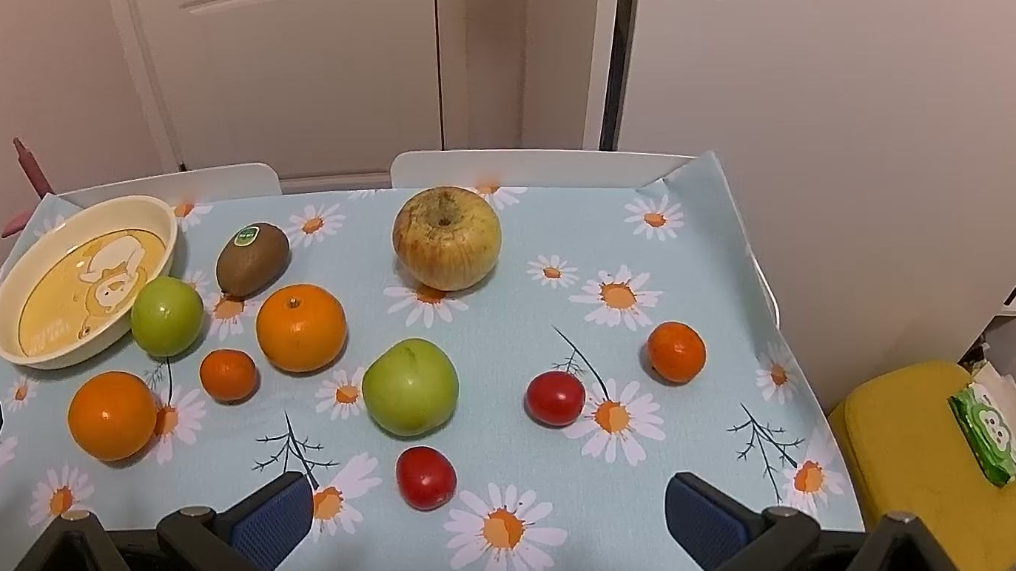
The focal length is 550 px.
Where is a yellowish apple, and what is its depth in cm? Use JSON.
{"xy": [446, 248], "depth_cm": 34.5}
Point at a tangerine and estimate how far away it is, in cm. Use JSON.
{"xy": [675, 351], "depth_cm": 31.9}
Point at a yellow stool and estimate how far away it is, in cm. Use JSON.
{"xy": [922, 440], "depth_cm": 64.9}
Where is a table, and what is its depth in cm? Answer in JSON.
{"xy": [722, 262], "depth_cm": 38.6}
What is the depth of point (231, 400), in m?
0.33
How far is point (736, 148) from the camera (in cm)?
51.0
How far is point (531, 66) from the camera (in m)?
0.98
